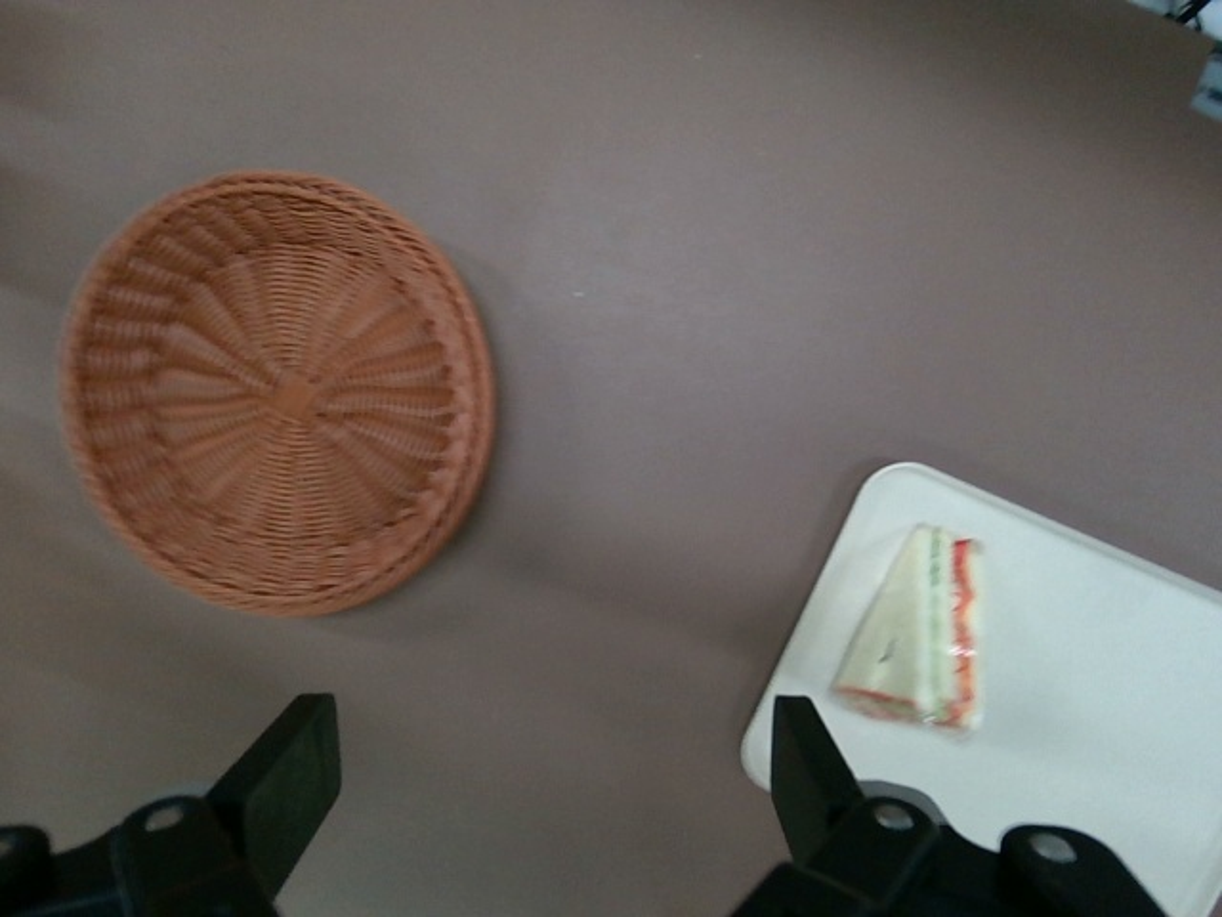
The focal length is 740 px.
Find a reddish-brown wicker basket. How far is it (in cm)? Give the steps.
Position in the image: (277, 392)
Edges: (121, 234), (437, 551)
Span in the image = √((437 − 121)² + (551 − 234)²) = 448 px
True span ≈ 28.9 cm
Depth = focal length × true span / span in the image = 740 × 28.9 / 448 = 47.7 cm
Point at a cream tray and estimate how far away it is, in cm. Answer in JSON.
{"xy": [1098, 784], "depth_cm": 55.4}
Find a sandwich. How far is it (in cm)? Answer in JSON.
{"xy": [921, 633], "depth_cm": 47.8}
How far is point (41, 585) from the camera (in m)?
0.562
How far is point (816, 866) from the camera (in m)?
0.091
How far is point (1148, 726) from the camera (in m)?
0.549
